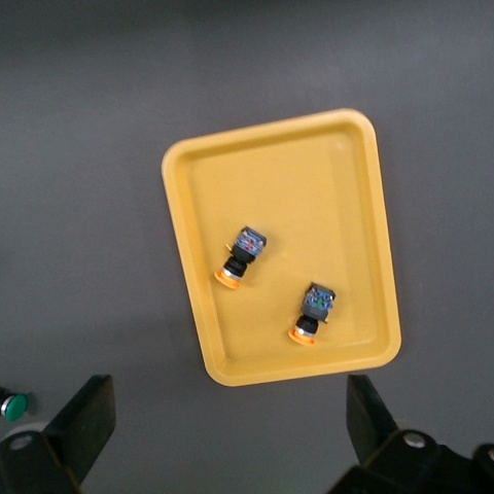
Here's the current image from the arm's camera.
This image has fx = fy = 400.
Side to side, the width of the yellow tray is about 10 inches.
